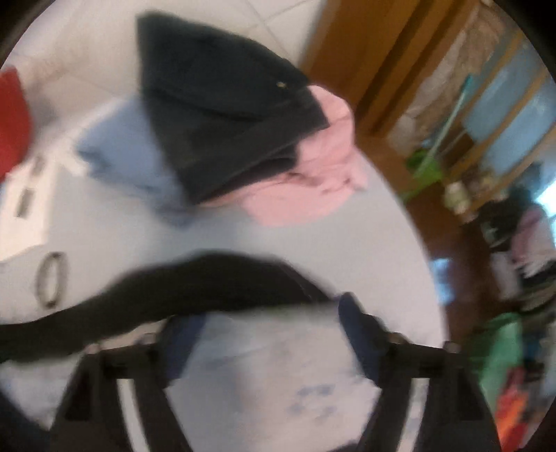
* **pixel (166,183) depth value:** 19.6cm.
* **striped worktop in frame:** No.
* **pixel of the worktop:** (264,362)
